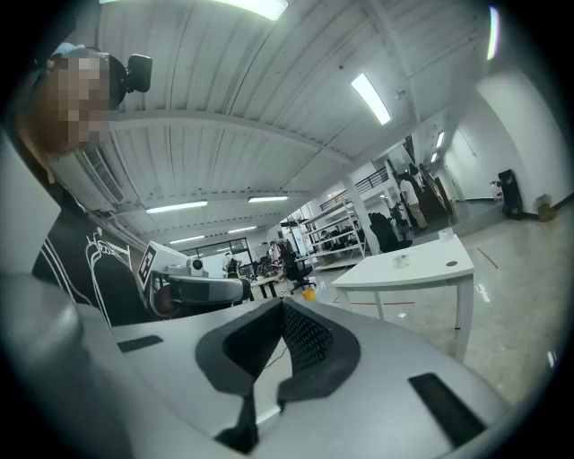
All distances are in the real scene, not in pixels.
dist the spot at pixel [315, 164] to the spot at pixel [270, 109]: 1.81 meters.
the spot at pixel [186, 212] range from camera: 2.87 meters.
depth difference (the spot at pixel [207, 187] farther than the spot at pixel [270, 109]): 1.05 meters.
the spot at pixel [261, 149] depth estimate: 1.99 meters.
